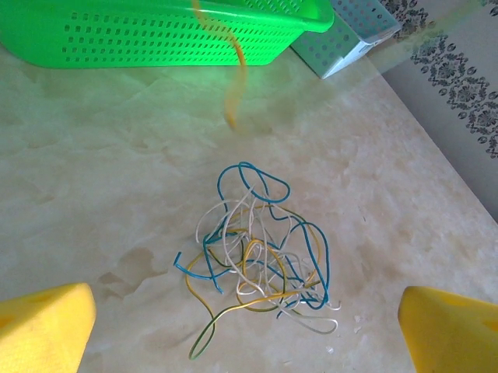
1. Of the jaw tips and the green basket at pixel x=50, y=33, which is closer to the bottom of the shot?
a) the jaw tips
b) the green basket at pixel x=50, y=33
a)
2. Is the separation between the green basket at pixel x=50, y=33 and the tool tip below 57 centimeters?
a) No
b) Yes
b)
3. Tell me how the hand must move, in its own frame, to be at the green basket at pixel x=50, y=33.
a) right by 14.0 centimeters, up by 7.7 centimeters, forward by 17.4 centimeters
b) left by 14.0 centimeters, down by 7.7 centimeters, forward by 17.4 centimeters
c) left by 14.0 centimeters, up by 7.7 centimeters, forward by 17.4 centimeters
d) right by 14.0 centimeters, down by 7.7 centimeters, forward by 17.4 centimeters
c)
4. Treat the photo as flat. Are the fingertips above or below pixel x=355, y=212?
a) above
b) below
b)
